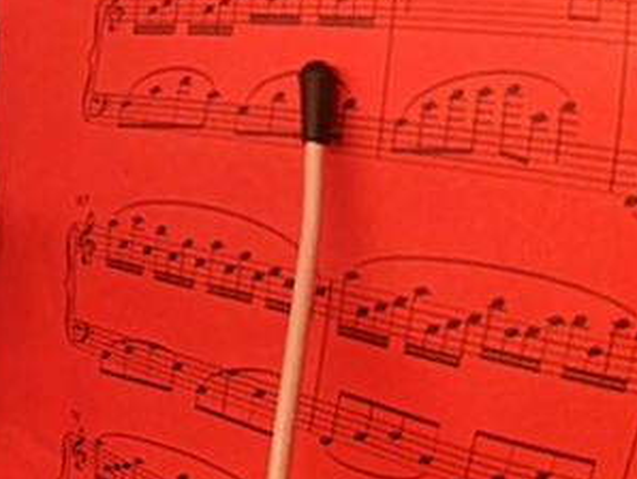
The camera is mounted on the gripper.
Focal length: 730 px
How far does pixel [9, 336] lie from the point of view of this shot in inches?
Roughly 6.0 in.
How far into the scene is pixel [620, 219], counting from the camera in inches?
Roughly 3.6 in.
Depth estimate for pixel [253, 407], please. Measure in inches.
Roughly 4.8 in.
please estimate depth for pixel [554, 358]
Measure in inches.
Roughly 3.8 in.
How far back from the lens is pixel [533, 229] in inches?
Roughly 3.8 in.
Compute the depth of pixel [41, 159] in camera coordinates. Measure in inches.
Roughly 5.6 in.
